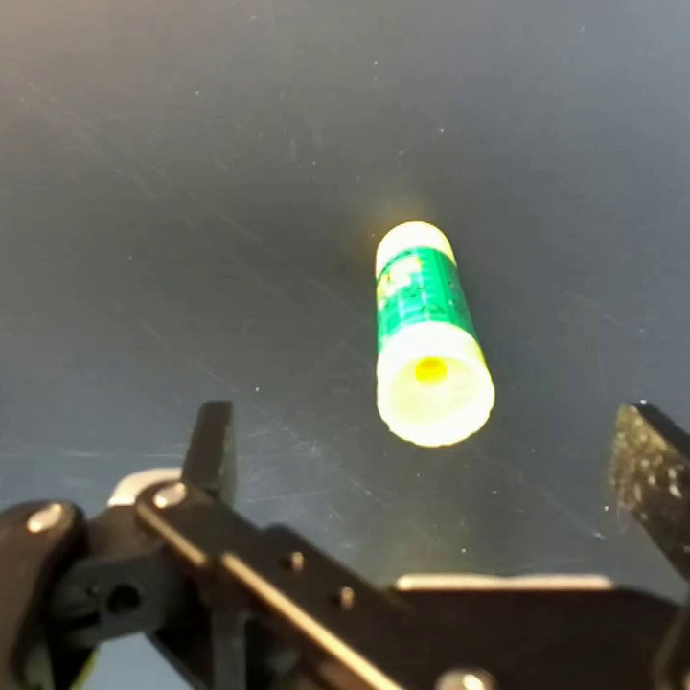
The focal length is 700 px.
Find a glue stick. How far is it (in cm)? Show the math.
Pixel: (423, 291)
Endpoints: (377, 334), (475, 334)
Apparent size = 475 - 377 = 98 px
Actual size ≈ 2.9 cm
Distance = focal length · actual size / apparent size = 700 · 2.9 / 98 = 20.7 cm
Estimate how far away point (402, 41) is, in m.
0.253
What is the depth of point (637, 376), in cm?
30.5
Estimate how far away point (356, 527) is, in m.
0.359
